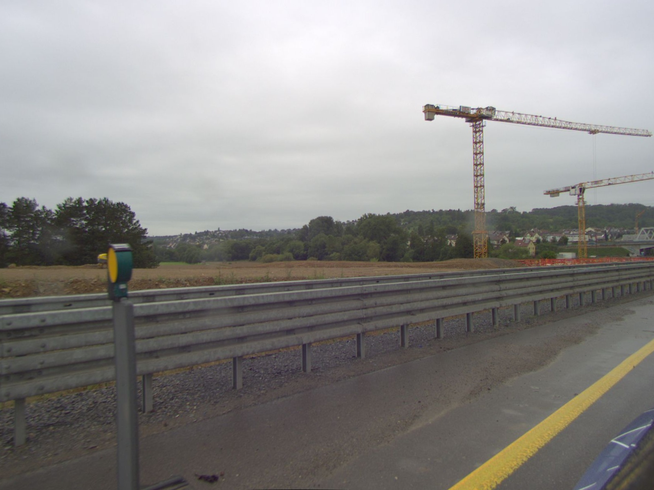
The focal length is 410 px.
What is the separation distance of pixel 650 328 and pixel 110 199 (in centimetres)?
8275

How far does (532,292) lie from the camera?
935 centimetres

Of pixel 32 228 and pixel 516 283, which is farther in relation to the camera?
pixel 32 228

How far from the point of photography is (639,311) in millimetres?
10098

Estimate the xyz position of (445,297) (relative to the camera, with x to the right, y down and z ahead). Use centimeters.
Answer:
(196, 85, 694)

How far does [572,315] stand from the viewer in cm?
946

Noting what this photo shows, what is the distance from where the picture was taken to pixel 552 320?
8889 millimetres

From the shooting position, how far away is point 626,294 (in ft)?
46.6

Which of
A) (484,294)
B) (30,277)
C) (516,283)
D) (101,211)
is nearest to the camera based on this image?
(484,294)

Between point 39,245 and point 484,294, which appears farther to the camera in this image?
point 39,245

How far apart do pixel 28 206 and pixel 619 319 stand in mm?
83890

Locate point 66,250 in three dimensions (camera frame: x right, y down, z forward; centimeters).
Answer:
(-4558, 89, 6795)

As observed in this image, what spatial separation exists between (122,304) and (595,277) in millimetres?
12883

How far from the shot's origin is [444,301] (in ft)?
22.7

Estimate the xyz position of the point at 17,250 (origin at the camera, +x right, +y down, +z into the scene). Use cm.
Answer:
(-5376, 92, 6686)

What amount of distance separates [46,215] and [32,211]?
10.4 feet

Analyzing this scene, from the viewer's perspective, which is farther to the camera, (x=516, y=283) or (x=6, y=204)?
(x=6, y=204)

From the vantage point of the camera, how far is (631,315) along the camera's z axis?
9.56 meters

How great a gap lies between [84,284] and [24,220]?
246 ft

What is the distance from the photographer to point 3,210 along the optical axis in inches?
2644

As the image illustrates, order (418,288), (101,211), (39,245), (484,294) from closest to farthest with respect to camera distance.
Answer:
1. (418,288)
2. (484,294)
3. (39,245)
4. (101,211)

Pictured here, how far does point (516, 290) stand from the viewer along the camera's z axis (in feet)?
28.5

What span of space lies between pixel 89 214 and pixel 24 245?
458 inches
